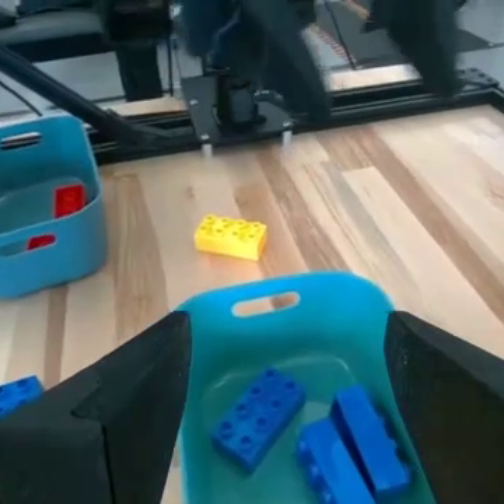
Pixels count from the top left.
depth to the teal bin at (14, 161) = 514 millimetres
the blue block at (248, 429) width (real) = 35 millimetres
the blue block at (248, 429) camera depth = 286 millimetres
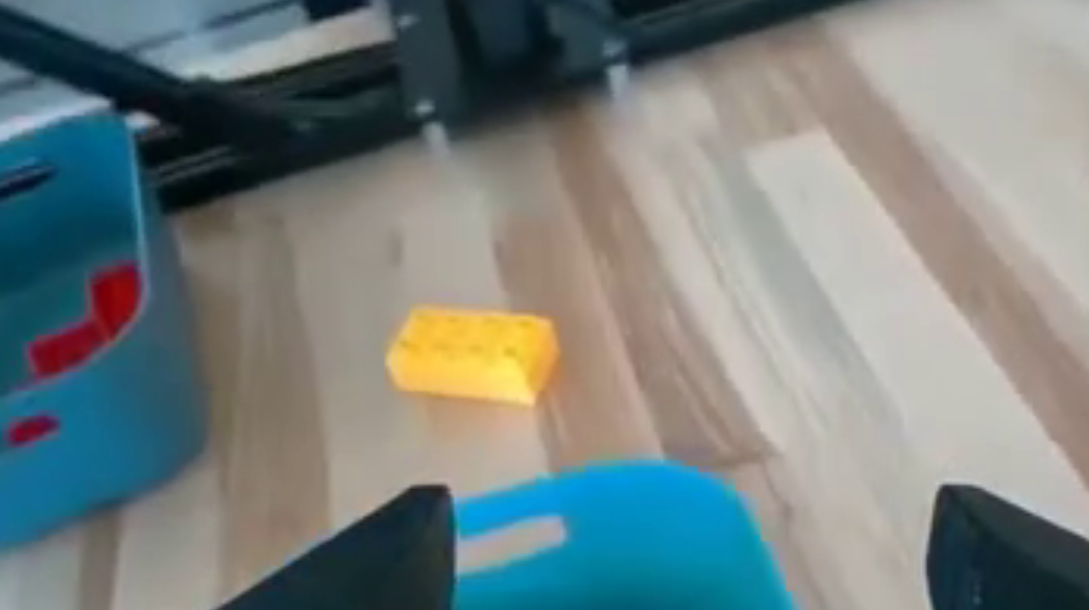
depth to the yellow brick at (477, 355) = 413 millimetres
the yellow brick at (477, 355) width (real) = 35 millimetres
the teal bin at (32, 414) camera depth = 369 millimetres
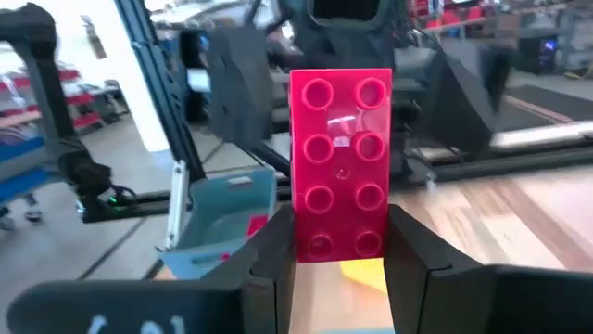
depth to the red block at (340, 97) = 91 millimetres
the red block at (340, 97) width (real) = 30 millimetres
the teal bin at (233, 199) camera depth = 520 millimetres
